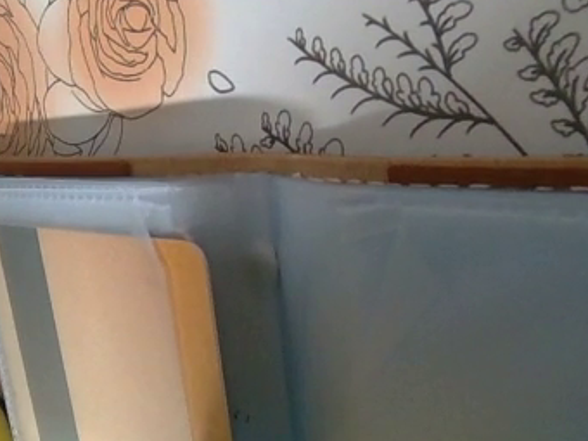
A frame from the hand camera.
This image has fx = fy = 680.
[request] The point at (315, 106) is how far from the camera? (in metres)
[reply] 0.085 m.
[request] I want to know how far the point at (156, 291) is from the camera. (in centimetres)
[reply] Estimated at 8.8 cm.
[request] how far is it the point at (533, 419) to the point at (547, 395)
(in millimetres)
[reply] It's about 3 mm.
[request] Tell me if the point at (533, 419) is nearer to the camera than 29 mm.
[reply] no
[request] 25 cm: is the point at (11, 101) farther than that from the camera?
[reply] no
